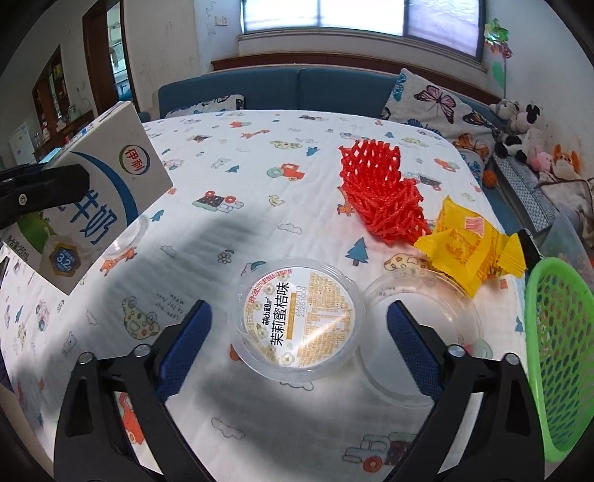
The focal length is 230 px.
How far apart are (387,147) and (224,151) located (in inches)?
9.55

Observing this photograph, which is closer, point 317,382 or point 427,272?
point 317,382

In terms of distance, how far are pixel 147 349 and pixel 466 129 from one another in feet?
3.973

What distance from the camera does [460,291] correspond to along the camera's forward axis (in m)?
0.131

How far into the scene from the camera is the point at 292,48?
1350 mm

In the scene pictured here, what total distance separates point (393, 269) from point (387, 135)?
29.0 cm

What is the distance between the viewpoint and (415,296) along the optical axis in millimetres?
149

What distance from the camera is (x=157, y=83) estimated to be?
1.224 m

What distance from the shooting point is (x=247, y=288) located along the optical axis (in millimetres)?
120

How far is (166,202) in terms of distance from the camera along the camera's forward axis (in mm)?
232

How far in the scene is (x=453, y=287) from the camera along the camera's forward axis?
137 millimetres

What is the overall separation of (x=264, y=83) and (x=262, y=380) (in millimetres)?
1323

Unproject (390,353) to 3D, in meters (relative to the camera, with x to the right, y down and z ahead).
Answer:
(0.058, 0.072, 0.123)

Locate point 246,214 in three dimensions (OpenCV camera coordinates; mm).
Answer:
(-50, -24, 212)

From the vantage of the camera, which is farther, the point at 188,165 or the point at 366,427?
the point at 188,165

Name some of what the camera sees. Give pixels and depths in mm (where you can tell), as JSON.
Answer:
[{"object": "empty clear cup", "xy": [378, 330]}, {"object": "red foam net", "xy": [379, 197]}, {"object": "printed lid", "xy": [295, 319], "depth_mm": 112}, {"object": "green basket", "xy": [561, 356]}]

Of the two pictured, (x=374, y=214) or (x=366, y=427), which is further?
(x=374, y=214)

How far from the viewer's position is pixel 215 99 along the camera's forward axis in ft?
3.659
